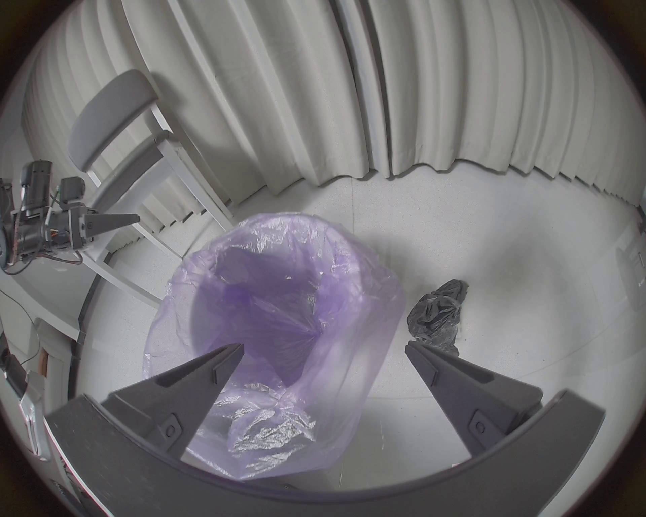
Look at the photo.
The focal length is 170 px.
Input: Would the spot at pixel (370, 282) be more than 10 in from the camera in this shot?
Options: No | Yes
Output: No
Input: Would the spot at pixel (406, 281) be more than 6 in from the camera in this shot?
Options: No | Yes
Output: Yes
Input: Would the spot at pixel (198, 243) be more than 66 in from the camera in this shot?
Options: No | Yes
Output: No
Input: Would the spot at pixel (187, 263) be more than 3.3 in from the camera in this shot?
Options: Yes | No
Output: Yes
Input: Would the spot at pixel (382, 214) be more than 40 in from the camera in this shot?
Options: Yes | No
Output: No
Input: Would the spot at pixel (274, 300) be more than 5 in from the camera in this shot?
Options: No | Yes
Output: Yes
